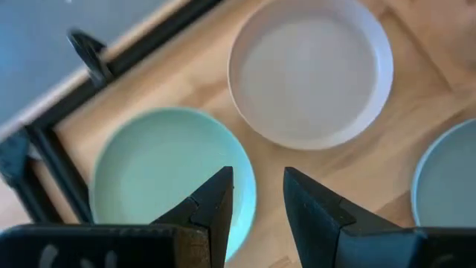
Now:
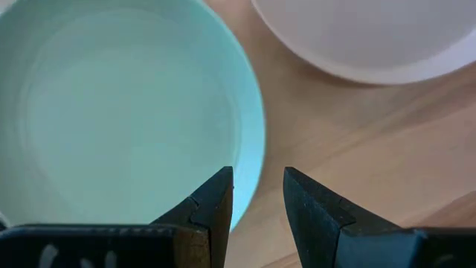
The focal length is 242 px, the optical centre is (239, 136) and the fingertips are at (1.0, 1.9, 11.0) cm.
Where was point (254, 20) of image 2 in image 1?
[242, 124]
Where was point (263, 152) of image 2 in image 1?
[255, 197]
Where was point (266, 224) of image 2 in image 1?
[264, 241]
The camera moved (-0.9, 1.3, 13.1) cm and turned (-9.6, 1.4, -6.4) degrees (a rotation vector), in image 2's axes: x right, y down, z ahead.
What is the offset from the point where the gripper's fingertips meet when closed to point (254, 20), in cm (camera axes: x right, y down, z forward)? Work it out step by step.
Match in image 1: (242, 124)
Lens distortion: small
Corrected for the turn = (242, 124) rotated by (9.6, -1.4, 6.4) degrees = (240, 83)
Disparity in y = 83 - 20 = 63 px
Pixels from centre = 83 - 136 = -53 px
Depth = (focal length · move down - pixels from centre · move ahead) / disparity = (242 · 1.3 - (-53) · 13.1) / 63 = (314.6 - (-694.3)) / 63 = 1008.9 / 63 = 16.0 cm
Right of the camera = (x - centre x) · depth / focal length = (254 - 239) · 16.0 / 242 = 1.0 cm
Down from the camera = (y - centre y) · depth / focal length = (20 - 136) · 16.0 / 242 = -7.7 cm
Offset = (right, down, depth) - fingertips = (1.0, -7.7, 16.0) - (1.0, 1.9, 11.0) = (0.0, -9.6, 5.0) cm
Would closing now pinch that exact spot? no
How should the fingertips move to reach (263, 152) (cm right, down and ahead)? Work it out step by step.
Match in image 1: (255, 197)
Lens distortion: small
Corrected for the turn = (255, 197) rotated by (9.6, -1.4, 6.4) degrees = (244, 156)
Disparity in x = 244 - 263 = -19 px
Pixels from centre = 244 - 239 = 5 px
Depth = (focal length · move right - pixels from centre · move ahead) / disparity = (242 · (-0.9) - 5 · 13.1) / (-19) = (-217.8 - 65.5) / (-19) = -283.3 / (-19) = 14.9 cm
Right of the camera = (x - centre x) · depth / focal length = (263 - 239) · 14.9 / 242 = 1.5 cm
Down from the camera = (y - centre y) · depth / focal length = (152 - 136) · 14.9 / 242 = 1.0 cm
Offset = (right, down, depth) - fingertips = (1.5, 1.0, 14.9) - (1.0, 1.9, 11.0) = (0.5, -0.9, 3.9) cm
Would closing now pinch that exact spot? no
